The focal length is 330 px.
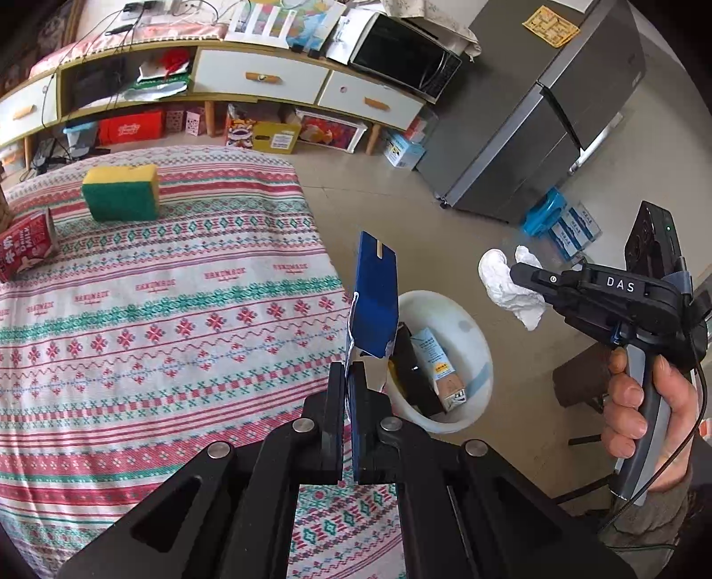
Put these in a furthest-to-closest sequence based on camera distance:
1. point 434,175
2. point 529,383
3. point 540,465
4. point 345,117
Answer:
point 434,175 > point 345,117 > point 529,383 > point 540,465

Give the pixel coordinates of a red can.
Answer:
[27, 245]

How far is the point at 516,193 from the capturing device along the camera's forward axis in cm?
129.8

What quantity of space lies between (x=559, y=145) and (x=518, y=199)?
462 millimetres

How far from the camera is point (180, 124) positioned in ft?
2.554

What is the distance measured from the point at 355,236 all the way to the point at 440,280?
343 millimetres

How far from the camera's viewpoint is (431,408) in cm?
34.0

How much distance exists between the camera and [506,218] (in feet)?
5.053

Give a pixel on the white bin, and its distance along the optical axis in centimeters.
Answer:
[476, 356], 37.1 centimeters

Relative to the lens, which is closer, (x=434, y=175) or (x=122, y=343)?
(x=122, y=343)

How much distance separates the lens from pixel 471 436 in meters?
0.654

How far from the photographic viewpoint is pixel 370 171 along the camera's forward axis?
1.160 m

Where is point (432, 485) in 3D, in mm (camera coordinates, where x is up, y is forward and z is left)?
(-40, 48, -19)

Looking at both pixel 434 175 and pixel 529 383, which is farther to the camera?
pixel 434 175

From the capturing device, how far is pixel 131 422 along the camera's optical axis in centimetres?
14.4

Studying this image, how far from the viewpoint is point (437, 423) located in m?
0.271

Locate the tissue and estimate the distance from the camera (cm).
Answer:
(507, 285), 19.8 cm

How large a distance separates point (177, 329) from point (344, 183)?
0.956 meters

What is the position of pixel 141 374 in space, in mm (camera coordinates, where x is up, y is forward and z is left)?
(-59, 167, 164)

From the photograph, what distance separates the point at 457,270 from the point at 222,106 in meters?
1.126

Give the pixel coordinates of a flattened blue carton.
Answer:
(374, 299)

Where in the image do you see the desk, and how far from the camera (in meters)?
(156, 312), 0.198 meters
